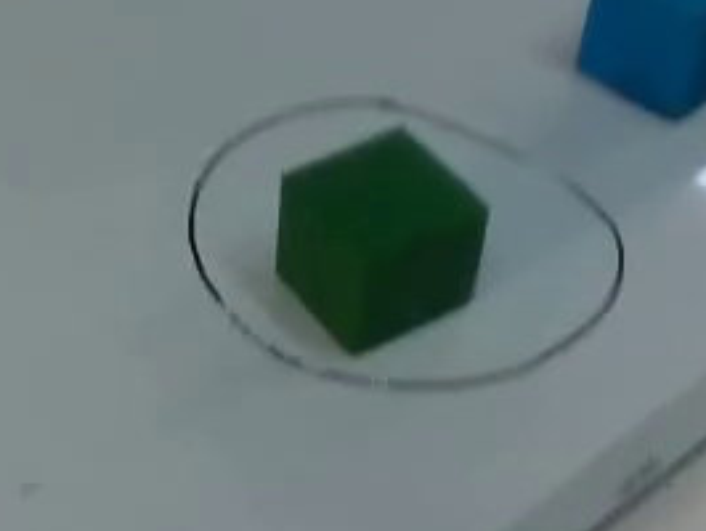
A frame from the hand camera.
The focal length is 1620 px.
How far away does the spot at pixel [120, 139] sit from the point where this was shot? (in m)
About 0.63 m.
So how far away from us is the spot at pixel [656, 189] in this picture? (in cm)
62 cm.
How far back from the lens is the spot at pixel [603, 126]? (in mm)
Depth: 651 mm.
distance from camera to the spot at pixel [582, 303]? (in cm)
It's roughly 58 cm from the lens.
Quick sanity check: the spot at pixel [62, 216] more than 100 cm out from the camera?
no
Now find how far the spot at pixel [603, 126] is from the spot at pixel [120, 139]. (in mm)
The distance is about 189 mm.
